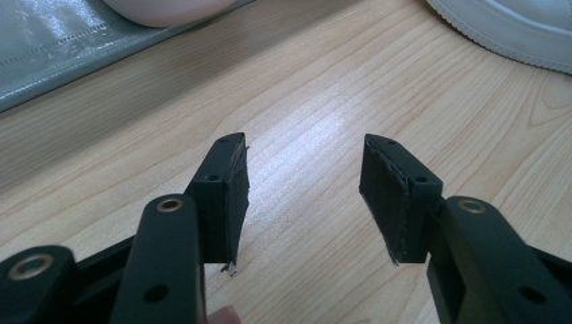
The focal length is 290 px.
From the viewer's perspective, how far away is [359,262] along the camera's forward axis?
14.6 centimetres

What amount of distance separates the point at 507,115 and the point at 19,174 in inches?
11.67

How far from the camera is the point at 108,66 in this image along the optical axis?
176 millimetres

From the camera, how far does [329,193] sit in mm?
160

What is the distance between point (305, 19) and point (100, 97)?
0.150 m

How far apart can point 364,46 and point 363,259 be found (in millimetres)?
152

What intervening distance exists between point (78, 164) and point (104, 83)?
53 mm

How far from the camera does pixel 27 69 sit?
0.161 meters

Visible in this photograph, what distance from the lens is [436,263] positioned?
0.075 metres

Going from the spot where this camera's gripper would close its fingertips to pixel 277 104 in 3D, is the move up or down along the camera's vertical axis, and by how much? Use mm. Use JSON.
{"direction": "up", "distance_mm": 31}

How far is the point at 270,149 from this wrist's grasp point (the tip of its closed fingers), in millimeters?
61

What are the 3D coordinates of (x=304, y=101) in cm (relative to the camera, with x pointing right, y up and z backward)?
(1.1, 3.8, -18.5)

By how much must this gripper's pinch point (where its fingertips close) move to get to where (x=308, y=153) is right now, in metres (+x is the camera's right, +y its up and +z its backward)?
(0.008, 0.000, -0.062)

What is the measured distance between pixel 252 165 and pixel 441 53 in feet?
0.573

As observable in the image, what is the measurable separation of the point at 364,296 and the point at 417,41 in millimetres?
192

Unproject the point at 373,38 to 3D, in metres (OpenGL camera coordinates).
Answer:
(0.066, 0.094, -0.221)

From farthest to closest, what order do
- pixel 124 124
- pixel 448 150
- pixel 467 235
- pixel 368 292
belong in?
pixel 448 150
pixel 124 124
pixel 368 292
pixel 467 235

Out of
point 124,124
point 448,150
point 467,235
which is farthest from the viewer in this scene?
point 448,150

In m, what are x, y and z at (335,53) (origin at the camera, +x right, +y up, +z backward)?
(0.035, 0.078, -0.208)

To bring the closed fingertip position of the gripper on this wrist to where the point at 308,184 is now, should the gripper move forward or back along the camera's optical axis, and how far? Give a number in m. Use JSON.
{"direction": "forward", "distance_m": 0.053}

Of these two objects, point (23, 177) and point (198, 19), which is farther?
point (198, 19)

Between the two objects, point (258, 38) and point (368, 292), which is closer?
point (368, 292)

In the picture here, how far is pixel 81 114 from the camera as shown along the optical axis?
16.0 cm

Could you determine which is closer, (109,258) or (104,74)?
(109,258)

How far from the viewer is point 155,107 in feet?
0.553

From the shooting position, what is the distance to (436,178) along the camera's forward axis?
7.8 centimetres

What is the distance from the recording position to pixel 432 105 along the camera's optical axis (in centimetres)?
19.9
